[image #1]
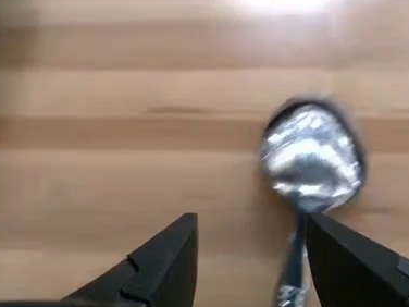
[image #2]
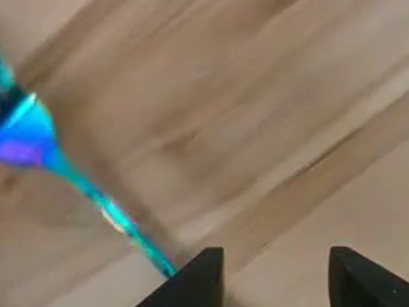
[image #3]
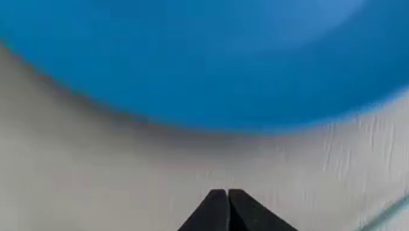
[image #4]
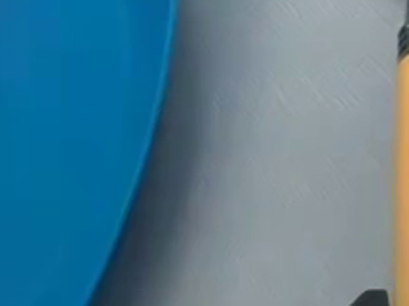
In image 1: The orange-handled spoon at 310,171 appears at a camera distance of 13.2 centimetres.
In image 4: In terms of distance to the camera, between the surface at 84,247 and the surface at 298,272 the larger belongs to the surface at 84,247.
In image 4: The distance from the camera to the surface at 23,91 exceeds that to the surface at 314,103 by 9.8 centimetres.
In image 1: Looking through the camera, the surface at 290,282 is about 11.9 centimetres away.
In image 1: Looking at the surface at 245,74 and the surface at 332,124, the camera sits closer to the surface at 332,124.
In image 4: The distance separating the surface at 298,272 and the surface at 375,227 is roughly 2.4 centimetres.
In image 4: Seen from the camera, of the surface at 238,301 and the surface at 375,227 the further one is the surface at 238,301.
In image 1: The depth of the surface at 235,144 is 15.5 centimetres.
